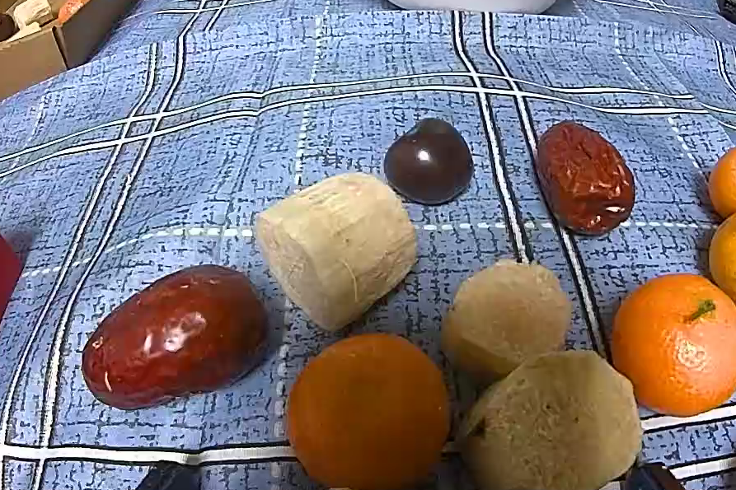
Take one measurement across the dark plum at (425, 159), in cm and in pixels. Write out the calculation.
Real span: about 2.6 cm
Opposite edges: (403, 133), (457, 197)
Span in the image = sqrt((457 - 403)^2 + (197 - 133)^2) = 84 px
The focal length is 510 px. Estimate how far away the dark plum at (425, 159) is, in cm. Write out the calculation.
Distance from the camera = focal length * real span / span in the image = 510 * 2.6 / 84 = 15.8 cm
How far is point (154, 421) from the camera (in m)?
0.119
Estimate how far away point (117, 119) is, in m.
0.196
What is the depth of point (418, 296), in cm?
14.2
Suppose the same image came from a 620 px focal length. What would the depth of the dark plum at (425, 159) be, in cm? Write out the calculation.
Distance from the camera = focal length * real span / span in the image = 620 * 2.6 / 84 = 19.2 cm
